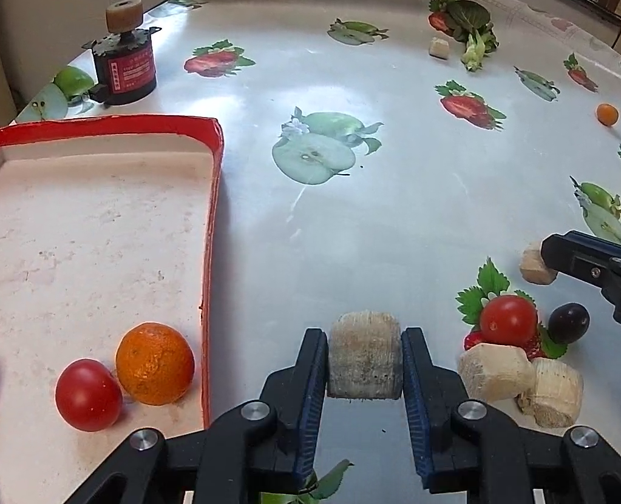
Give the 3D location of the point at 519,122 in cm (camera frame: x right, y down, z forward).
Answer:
(22.1, -14.1, 34.1)

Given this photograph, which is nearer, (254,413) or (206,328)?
(254,413)

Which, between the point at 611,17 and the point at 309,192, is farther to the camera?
the point at 611,17

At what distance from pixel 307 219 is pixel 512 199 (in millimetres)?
167

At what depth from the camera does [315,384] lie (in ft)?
0.328

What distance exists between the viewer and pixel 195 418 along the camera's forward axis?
0.157 meters

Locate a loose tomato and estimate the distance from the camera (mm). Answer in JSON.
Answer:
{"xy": [509, 320], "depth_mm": 174}

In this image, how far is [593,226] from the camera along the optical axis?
26.0 centimetres

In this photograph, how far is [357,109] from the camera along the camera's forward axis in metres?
0.313

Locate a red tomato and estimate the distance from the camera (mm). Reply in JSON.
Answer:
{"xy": [88, 395], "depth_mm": 131}

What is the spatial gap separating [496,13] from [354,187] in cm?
46.5

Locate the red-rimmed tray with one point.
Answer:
[204,233]

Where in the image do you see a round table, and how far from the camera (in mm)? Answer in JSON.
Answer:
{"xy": [380, 234], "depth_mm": 232}

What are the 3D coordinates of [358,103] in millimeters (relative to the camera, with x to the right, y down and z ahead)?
(41, -135, 320)

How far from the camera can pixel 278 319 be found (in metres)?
0.193

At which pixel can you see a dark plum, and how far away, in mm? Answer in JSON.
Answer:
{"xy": [569, 322], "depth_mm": 181}

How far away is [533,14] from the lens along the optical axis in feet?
1.459

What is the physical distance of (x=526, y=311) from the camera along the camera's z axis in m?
0.176

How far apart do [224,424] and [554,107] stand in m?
0.510

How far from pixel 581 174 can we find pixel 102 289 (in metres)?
0.420

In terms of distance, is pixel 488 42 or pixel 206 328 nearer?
pixel 206 328

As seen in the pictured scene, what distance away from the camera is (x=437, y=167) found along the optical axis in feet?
0.911
